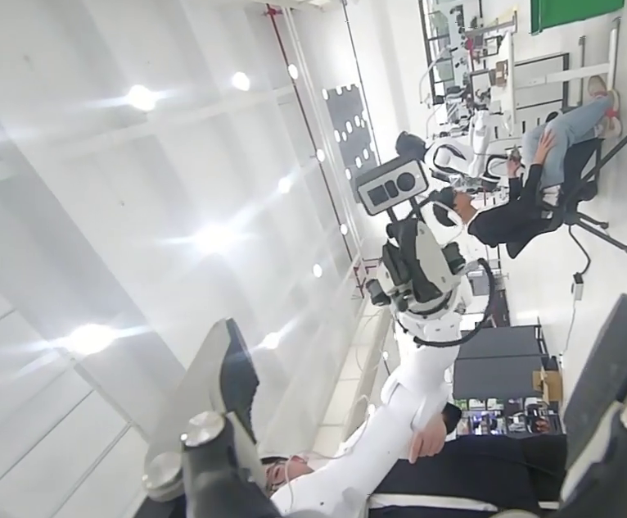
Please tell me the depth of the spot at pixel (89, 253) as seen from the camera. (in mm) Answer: 4745
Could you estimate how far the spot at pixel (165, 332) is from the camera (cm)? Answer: 489.3
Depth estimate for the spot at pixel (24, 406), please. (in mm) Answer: 4375
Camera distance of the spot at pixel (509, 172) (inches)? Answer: 92.4
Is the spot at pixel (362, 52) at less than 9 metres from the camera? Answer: yes
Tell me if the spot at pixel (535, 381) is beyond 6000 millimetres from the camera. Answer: no
